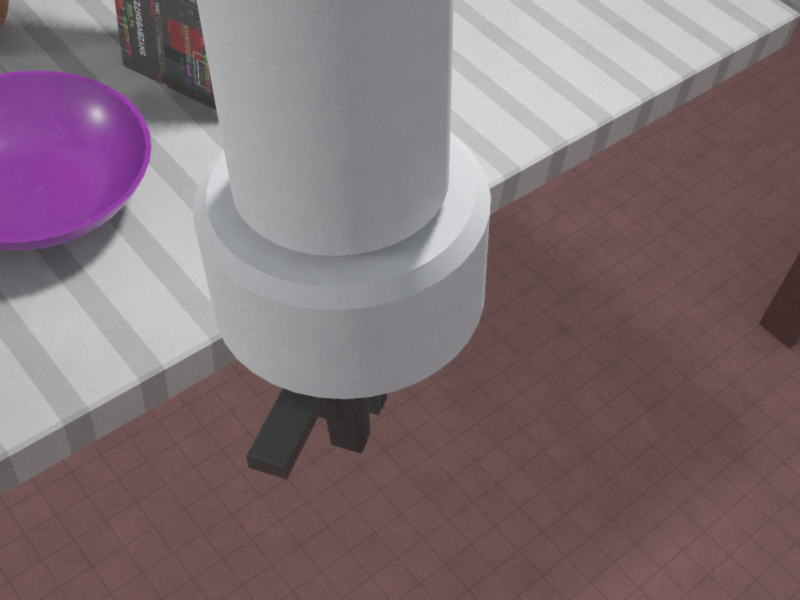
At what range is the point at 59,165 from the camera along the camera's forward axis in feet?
1.964

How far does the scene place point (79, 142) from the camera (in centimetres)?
60.6

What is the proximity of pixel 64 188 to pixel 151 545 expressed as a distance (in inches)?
33.33

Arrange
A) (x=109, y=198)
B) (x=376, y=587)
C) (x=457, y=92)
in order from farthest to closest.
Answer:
(x=376, y=587) → (x=457, y=92) → (x=109, y=198)

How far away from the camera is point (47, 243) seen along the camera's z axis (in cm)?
53.1

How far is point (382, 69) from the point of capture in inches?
7.69

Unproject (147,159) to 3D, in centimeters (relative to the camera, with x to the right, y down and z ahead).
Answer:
(-13.4, -7.4, 56.5)

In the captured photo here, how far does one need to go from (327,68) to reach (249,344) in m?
0.079

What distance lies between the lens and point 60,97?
60.5 centimetres

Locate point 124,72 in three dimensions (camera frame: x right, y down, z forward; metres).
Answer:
(-0.170, -0.140, 0.659)

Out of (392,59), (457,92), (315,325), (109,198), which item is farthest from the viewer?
(457,92)

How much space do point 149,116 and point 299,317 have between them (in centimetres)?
44.0

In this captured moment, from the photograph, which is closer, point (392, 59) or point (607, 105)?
point (392, 59)

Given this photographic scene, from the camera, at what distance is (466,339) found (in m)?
0.260

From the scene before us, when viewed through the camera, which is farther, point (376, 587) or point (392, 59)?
point (376, 587)

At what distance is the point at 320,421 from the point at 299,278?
126.3 centimetres

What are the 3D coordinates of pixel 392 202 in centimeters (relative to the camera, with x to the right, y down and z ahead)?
(-0.2, -2.0, 22.1)

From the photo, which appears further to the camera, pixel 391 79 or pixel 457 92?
pixel 457 92

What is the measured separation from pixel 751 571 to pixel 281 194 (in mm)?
1324

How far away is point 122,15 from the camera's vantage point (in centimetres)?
63.0

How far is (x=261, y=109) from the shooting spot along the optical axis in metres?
0.203

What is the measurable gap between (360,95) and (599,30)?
57.1 centimetres

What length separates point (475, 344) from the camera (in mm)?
1585
